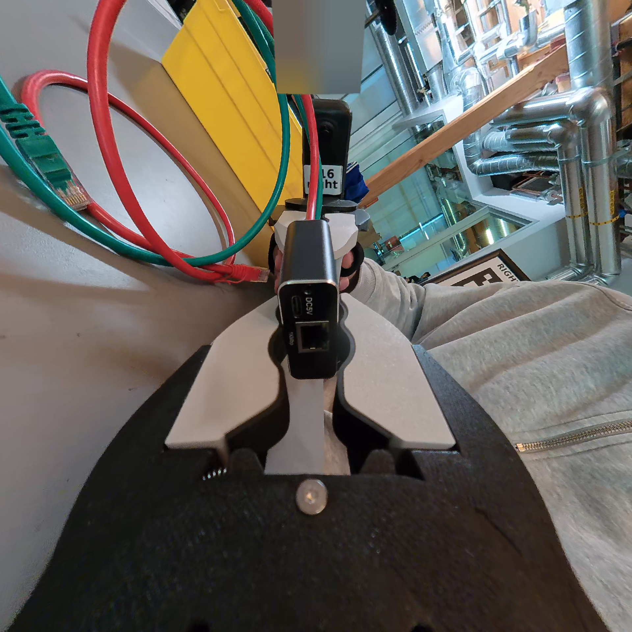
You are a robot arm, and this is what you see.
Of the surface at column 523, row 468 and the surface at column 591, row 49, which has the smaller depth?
surface at column 523, row 468
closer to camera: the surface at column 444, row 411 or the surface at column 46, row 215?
surface at column 444, row 411
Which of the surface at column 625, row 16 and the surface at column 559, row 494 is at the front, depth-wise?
surface at column 559, row 494
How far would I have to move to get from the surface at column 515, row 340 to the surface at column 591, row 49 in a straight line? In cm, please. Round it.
292
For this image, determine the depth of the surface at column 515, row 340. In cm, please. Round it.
31
